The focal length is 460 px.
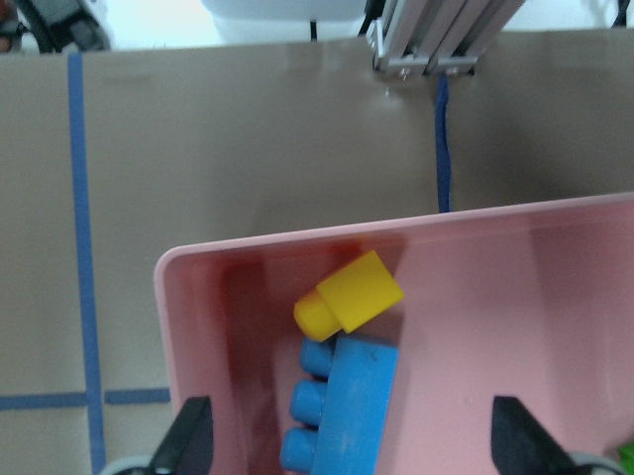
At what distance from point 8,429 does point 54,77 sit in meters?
0.243

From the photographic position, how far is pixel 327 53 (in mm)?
316

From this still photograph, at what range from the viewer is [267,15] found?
1.175 ft

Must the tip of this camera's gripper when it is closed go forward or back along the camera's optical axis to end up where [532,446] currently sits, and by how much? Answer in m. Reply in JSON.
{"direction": "back", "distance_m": 0.043}

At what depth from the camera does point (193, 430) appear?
0.124 metres

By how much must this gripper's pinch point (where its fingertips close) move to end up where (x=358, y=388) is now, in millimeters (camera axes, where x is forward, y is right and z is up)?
(115, 11, -32)

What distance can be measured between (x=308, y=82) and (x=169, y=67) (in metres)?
0.096

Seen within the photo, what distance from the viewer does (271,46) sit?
1.039 feet

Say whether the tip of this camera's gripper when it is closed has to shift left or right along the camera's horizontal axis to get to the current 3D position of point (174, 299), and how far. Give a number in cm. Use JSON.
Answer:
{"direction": "left", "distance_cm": 8.2}

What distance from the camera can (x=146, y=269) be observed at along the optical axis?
0.314 meters

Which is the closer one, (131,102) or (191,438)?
(191,438)

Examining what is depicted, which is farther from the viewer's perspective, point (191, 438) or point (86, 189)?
point (86, 189)

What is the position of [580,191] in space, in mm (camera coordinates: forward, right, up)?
(316, 180, 33)

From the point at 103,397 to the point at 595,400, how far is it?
33.5 centimetres

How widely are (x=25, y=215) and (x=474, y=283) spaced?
310 millimetres

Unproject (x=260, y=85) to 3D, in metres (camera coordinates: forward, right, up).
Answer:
(0.316, -0.041, 0.106)

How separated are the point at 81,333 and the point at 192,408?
21.7 cm

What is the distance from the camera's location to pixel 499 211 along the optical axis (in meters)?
0.208

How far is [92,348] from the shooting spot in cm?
31.2

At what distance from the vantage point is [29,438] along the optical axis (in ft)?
1.020

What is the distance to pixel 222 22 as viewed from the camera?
0.370 meters

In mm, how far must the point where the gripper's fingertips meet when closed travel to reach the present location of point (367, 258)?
100

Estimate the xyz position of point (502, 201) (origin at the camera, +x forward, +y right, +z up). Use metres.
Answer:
(0.316, 0.126, 0.026)

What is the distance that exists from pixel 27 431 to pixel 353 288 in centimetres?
24.9
